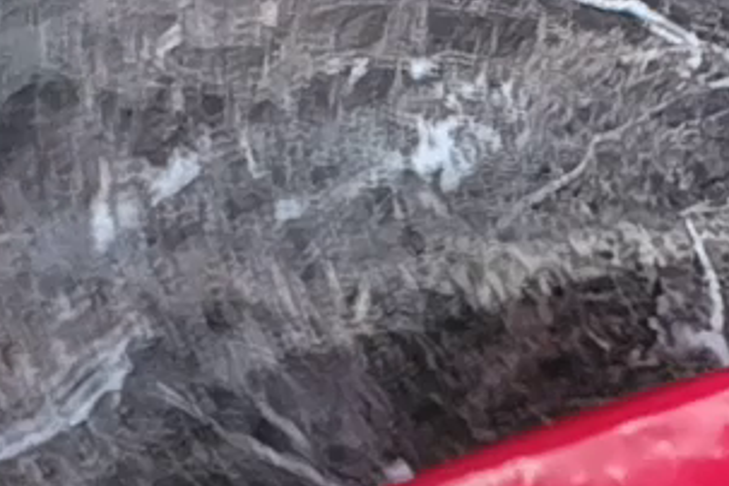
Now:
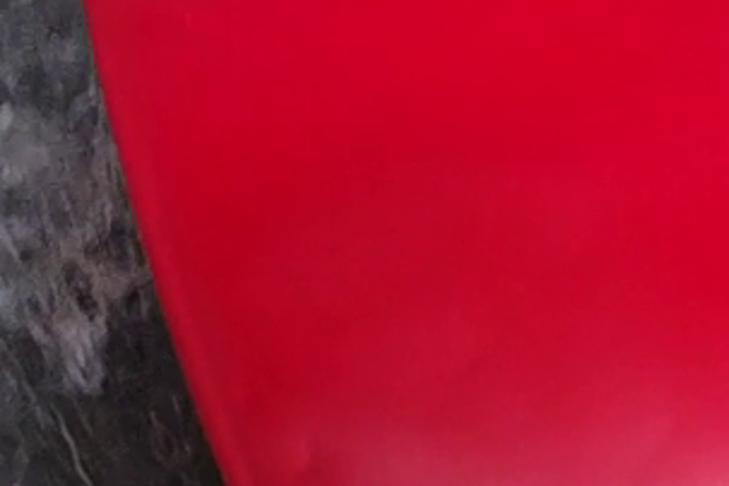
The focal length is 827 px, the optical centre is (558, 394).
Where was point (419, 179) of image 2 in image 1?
out of view
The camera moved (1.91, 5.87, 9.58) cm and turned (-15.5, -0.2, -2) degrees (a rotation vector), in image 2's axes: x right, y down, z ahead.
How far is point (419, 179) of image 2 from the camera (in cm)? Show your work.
In image 1: out of view, so can't triangulate
Depth by eye: about 10.6 cm
